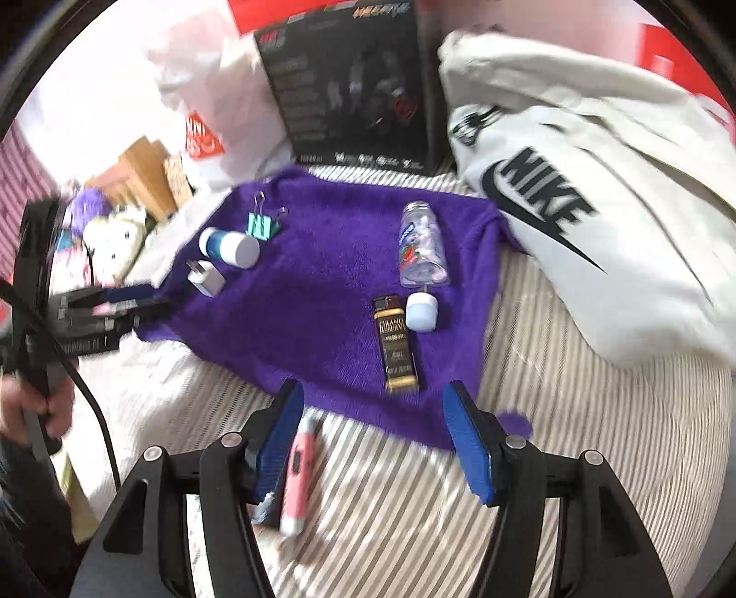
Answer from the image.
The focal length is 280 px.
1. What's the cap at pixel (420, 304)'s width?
I'd say 0.9 inches.
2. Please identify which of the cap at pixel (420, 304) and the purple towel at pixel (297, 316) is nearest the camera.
Going with the cap.
